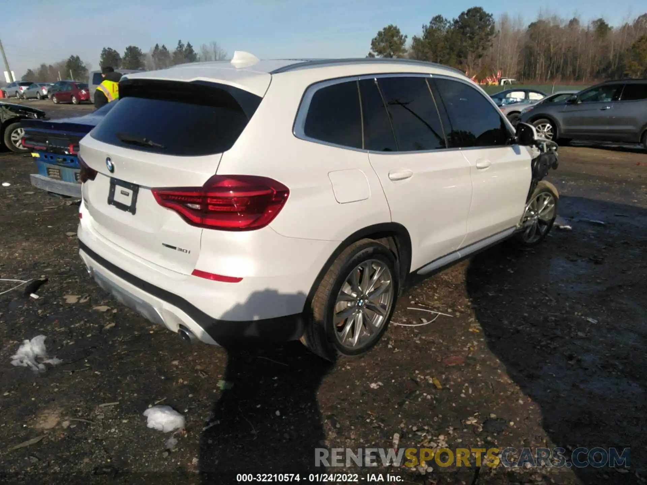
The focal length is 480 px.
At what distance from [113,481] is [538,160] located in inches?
172

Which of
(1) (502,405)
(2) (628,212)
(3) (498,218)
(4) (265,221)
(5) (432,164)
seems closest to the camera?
(4) (265,221)

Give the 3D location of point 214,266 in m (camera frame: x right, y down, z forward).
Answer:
(-0.55, 0.12, 2.42)

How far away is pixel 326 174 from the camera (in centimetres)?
264

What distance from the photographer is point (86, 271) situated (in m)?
4.54

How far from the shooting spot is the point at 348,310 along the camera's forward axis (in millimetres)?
3041

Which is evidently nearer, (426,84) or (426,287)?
(426,84)

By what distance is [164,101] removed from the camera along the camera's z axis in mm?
2832

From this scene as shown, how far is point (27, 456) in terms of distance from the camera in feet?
7.93

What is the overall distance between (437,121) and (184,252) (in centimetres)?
212

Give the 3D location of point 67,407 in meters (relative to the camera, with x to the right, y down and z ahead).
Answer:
(-1.46, 0.94, 2.77)

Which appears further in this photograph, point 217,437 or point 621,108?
point 621,108

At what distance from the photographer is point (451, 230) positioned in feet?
12.0

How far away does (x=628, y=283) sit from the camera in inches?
176

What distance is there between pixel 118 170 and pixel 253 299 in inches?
44.0

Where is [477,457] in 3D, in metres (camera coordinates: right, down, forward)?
(0.79, 1.10, 2.47)

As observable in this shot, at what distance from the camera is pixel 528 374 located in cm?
312

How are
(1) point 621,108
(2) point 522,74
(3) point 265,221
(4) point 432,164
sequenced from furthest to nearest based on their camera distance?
(2) point 522,74 > (1) point 621,108 > (4) point 432,164 > (3) point 265,221

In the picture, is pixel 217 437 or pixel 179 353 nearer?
pixel 217 437

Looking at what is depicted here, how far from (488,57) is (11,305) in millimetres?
70616

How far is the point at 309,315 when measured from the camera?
2795mm

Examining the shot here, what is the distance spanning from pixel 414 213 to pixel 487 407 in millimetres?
1269

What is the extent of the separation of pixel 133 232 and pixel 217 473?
136cm
